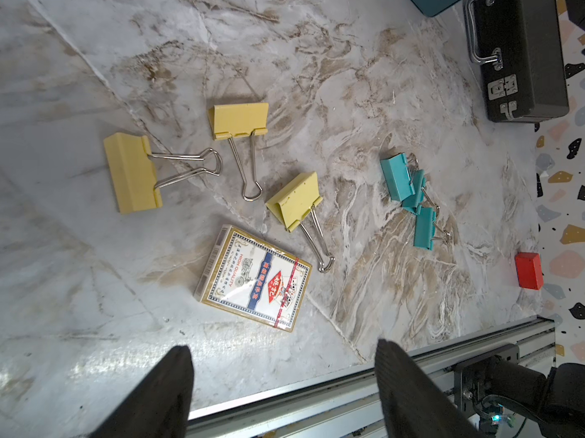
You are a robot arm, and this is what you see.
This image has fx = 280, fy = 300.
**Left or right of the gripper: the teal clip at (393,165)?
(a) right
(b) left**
a

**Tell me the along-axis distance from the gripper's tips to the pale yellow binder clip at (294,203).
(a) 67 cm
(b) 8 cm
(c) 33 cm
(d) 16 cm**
d

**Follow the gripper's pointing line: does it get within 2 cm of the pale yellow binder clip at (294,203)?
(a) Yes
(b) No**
b

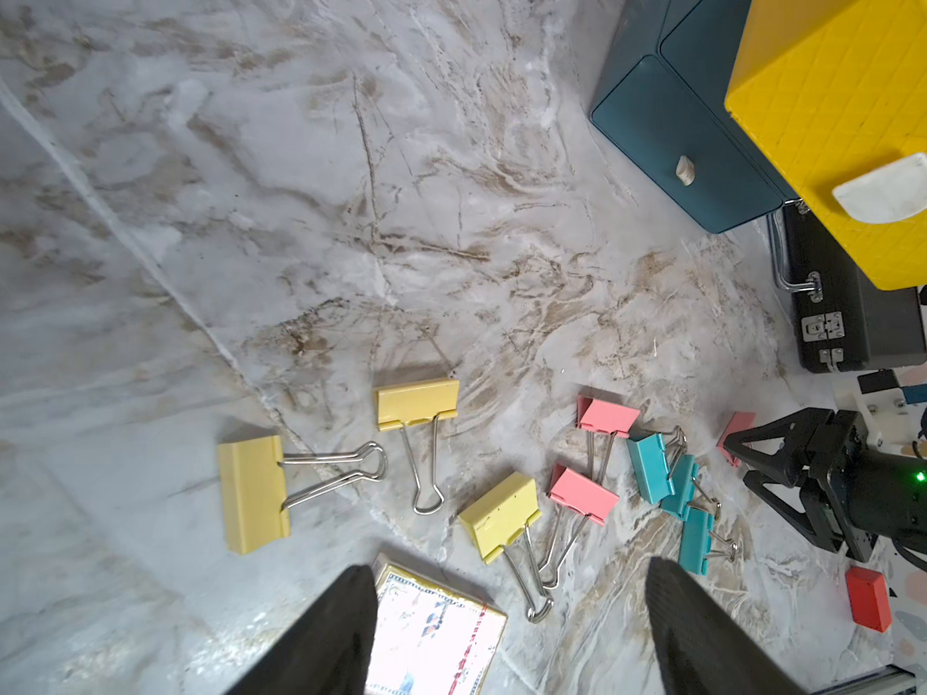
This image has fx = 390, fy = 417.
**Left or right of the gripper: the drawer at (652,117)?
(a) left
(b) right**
b

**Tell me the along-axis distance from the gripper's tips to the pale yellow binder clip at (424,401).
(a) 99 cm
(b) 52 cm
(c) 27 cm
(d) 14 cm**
d

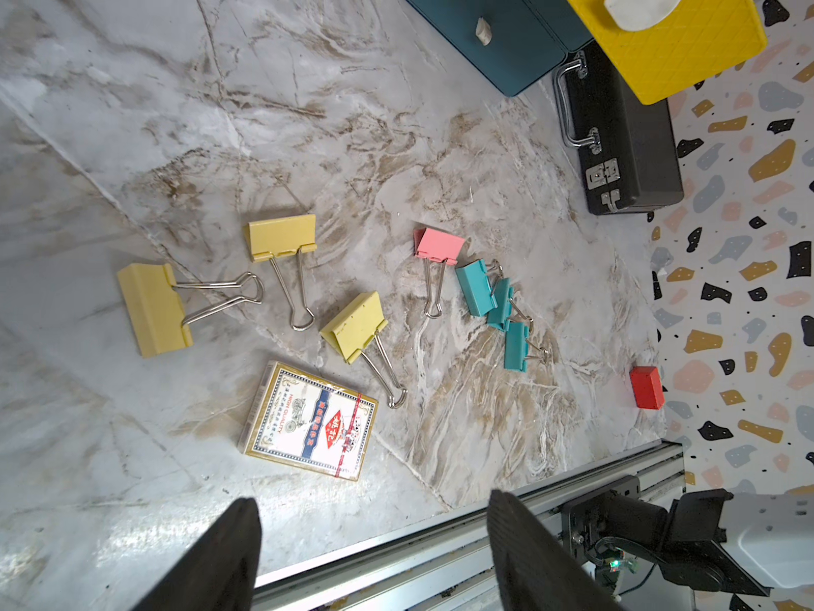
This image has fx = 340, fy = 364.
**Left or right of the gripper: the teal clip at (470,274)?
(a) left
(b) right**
b

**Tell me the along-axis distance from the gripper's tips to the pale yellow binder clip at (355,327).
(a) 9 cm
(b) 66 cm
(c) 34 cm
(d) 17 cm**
d

